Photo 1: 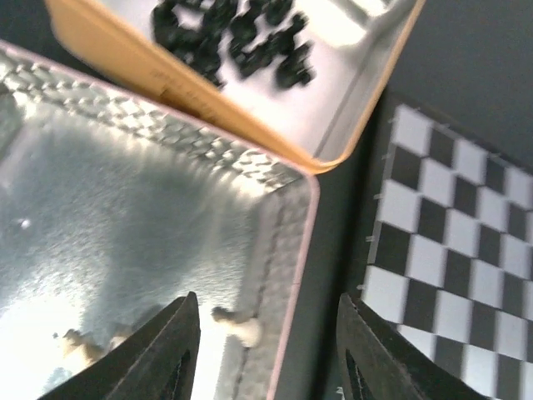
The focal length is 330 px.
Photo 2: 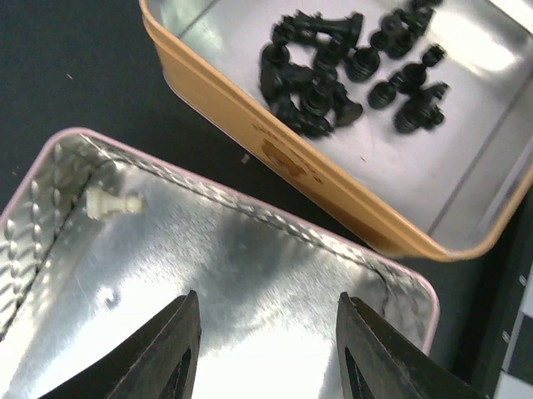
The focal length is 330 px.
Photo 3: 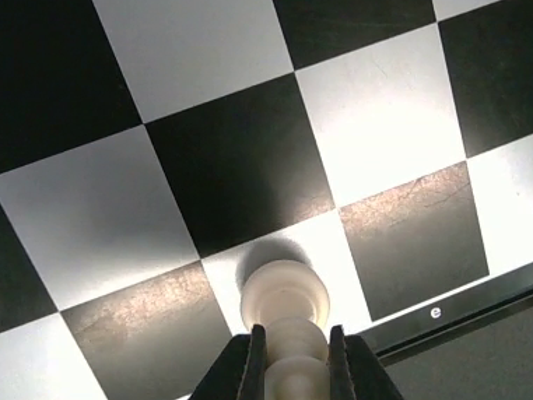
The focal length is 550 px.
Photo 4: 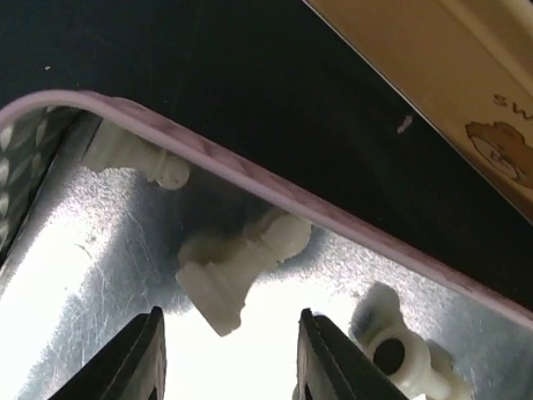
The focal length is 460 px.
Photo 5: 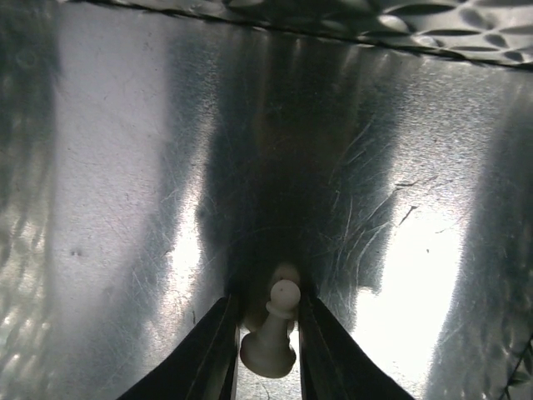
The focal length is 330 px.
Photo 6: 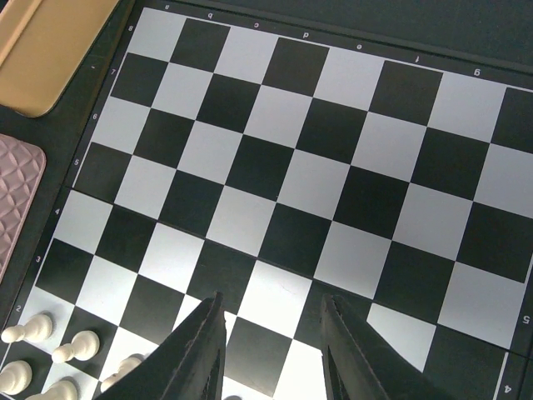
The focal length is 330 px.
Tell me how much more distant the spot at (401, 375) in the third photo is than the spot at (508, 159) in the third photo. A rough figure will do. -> by 0.04 meters
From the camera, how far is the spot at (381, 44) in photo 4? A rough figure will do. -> The camera is 0.11 meters from the spot at (381, 44) in photo 4.
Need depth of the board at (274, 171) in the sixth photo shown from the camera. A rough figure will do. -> About 0.18 meters.
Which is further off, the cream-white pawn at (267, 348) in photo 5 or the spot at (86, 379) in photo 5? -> Probably the spot at (86, 379) in photo 5.
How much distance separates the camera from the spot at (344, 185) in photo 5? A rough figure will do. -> Roughly 0.08 meters.
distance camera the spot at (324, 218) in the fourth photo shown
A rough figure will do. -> Roughly 0.07 meters.
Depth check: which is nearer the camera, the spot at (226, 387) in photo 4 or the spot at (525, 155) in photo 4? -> The spot at (525, 155) in photo 4 sits closer.
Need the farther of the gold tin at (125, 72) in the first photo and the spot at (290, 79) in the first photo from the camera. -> The spot at (290, 79) in the first photo is farther.
